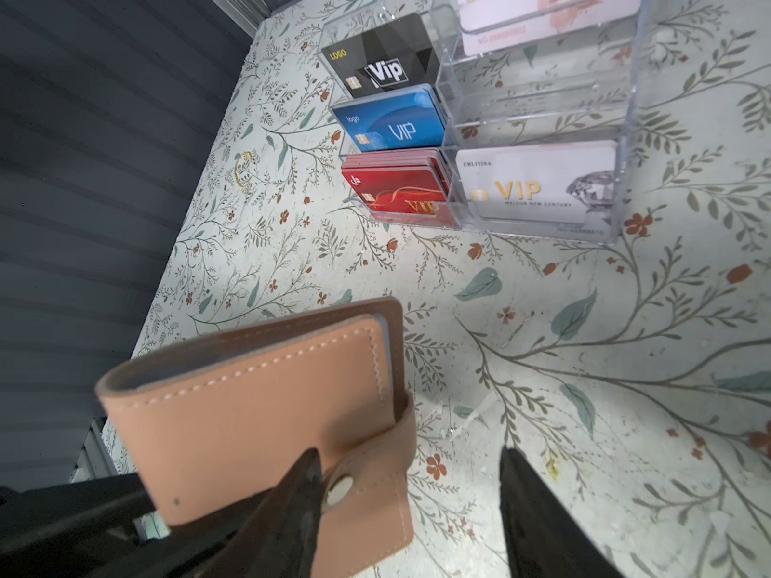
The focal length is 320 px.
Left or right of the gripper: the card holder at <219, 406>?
left
